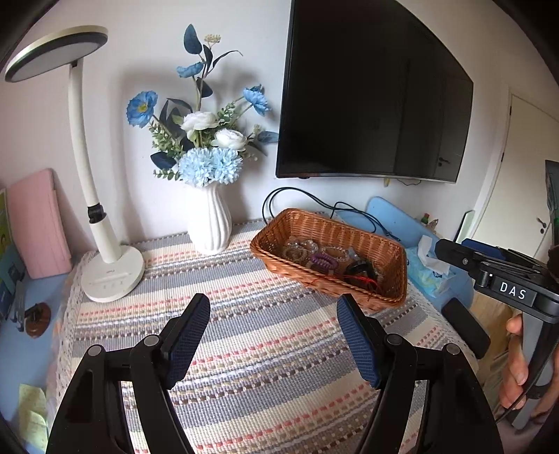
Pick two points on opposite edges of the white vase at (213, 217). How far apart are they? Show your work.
True size ≈ 8.7 cm
Opposite edges: (186, 221), (230, 215)
Size in pixels = √((230 − 186)² + (221 − 215)²) = 44 px
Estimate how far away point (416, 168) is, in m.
0.563
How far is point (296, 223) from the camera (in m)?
0.503
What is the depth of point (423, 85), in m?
0.387
